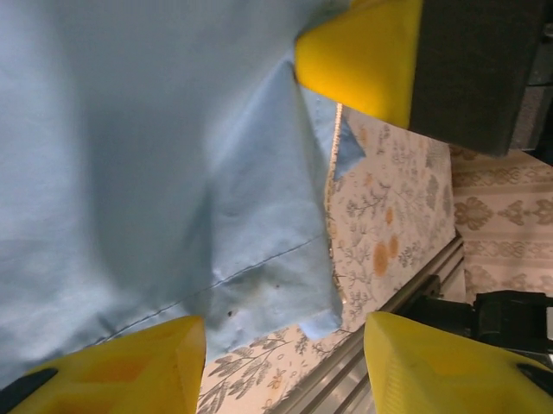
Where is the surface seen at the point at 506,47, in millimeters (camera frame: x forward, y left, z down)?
(82, -56, -40)

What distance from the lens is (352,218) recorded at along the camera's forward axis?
32.6 centimetres

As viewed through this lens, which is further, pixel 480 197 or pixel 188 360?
pixel 480 197

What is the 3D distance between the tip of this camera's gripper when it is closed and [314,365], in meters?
0.202

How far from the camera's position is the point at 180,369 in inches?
2.89

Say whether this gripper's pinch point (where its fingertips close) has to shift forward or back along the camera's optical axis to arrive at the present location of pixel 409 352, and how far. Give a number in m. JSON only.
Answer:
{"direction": "back", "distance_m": 0.025}

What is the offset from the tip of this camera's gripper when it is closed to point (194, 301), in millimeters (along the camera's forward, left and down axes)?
(71, 43, 12)

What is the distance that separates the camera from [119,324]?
145 mm

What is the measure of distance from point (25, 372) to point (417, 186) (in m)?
0.470

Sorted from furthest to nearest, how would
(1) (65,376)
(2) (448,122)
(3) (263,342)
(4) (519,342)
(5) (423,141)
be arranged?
1. (5) (423,141)
2. (4) (519,342)
3. (3) (263,342)
4. (2) (448,122)
5. (1) (65,376)

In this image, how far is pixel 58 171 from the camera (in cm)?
12.1

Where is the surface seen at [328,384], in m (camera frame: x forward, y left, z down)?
(0.288, -0.042, 0.152)

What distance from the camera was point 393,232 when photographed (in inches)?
16.01

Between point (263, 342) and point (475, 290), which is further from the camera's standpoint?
point (475, 290)

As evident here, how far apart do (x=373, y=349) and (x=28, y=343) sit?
4.83 inches

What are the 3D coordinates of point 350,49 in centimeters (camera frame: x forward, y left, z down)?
(9.3, -2.0, -4.4)

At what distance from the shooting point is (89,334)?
13.7 cm

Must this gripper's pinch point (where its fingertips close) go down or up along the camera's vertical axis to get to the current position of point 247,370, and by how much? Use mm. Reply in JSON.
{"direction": "down", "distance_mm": 70}

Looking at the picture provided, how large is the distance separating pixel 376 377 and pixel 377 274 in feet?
0.974

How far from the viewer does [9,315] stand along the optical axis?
0.118 meters

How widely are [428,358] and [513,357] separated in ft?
0.053

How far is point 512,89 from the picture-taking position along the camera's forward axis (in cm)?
8.7

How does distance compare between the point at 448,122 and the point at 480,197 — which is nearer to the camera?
the point at 448,122

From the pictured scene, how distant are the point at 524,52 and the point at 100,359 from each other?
121 mm

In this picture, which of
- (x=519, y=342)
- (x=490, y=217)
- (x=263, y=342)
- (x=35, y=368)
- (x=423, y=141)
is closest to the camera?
(x=35, y=368)

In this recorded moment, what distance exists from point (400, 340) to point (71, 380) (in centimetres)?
6.6

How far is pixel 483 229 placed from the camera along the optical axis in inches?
25.82
